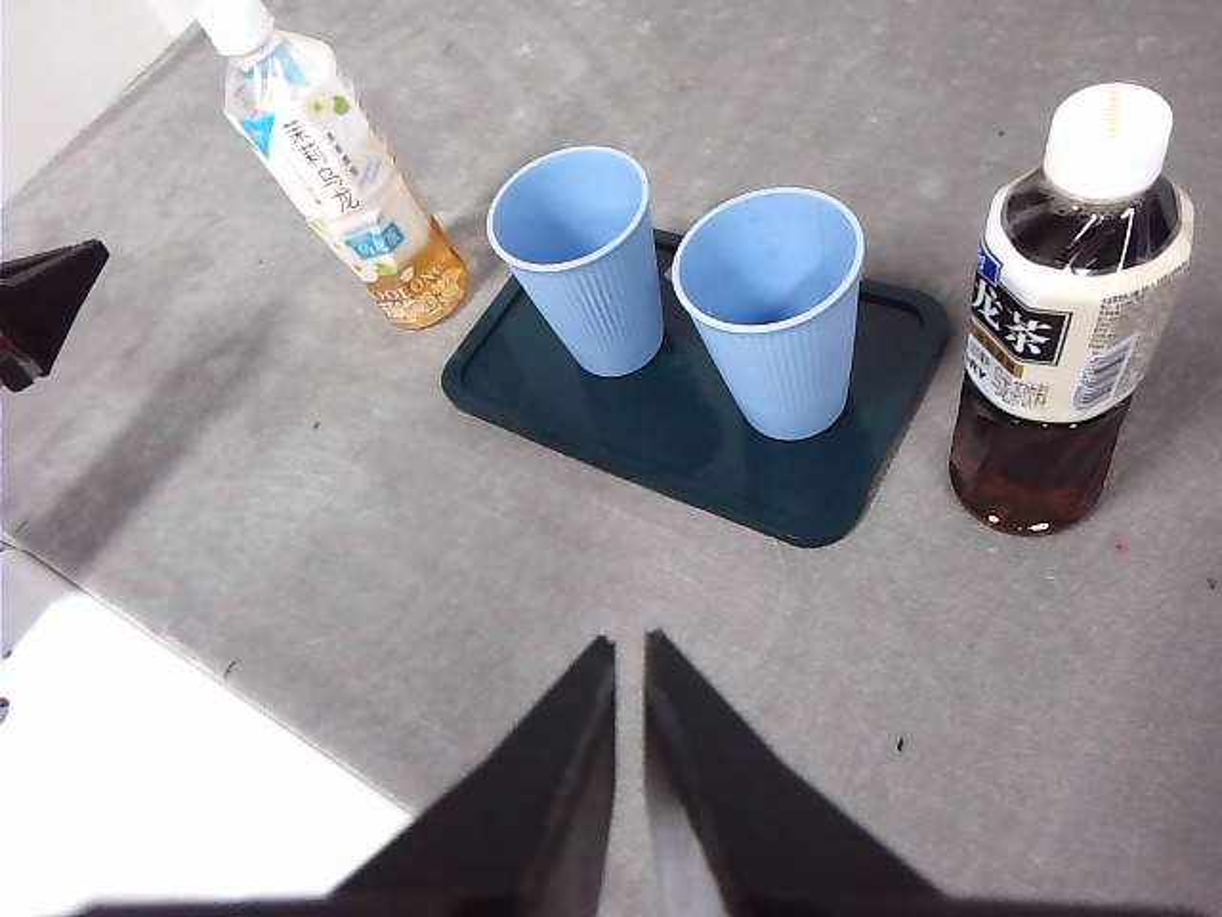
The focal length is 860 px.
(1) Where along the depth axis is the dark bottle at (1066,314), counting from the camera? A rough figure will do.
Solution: 27 centimeters
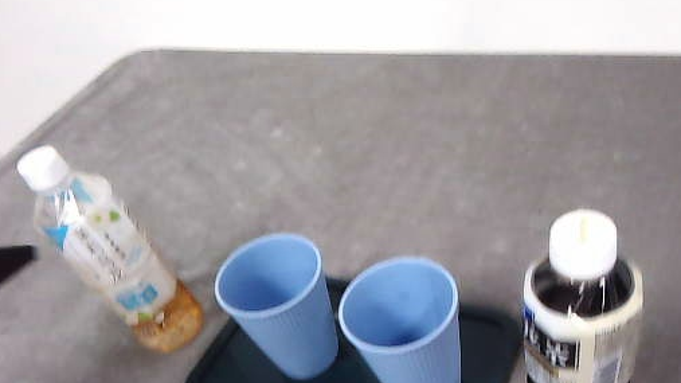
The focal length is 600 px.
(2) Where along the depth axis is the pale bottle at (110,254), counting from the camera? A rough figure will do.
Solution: 47 centimeters
